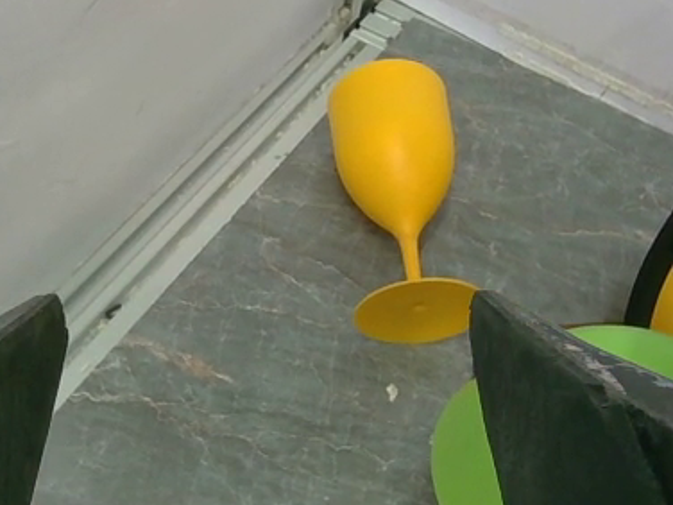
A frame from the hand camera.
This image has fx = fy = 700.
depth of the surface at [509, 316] roughly 13.0 cm
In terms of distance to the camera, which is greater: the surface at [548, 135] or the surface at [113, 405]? the surface at [548, 135]
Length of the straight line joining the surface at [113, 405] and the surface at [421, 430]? roughly 17.3 cm
